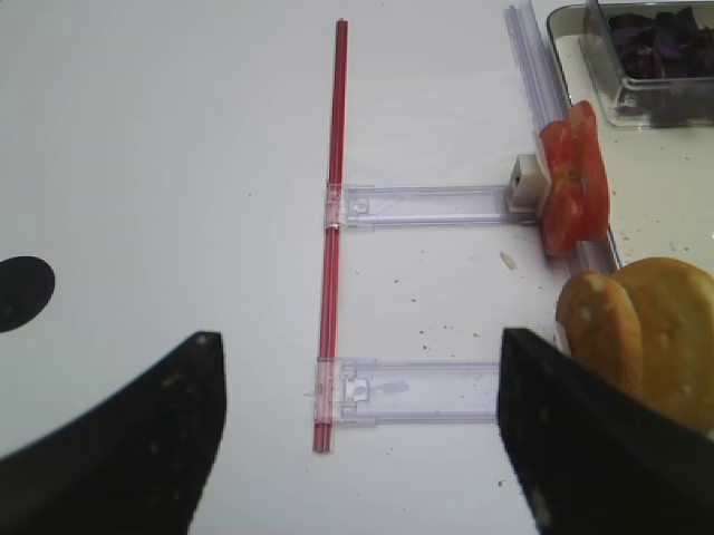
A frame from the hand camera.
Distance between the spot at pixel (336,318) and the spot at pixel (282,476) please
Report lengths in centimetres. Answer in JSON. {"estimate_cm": 10.0}
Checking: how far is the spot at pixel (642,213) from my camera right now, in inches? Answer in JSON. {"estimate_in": 15.4}
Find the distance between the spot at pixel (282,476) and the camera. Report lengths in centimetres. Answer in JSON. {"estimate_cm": 30.6}
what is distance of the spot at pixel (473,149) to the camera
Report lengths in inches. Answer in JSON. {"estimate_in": 17.0}
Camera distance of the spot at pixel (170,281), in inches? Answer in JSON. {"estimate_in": 14.9}
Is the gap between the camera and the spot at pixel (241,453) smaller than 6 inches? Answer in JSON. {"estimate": false}
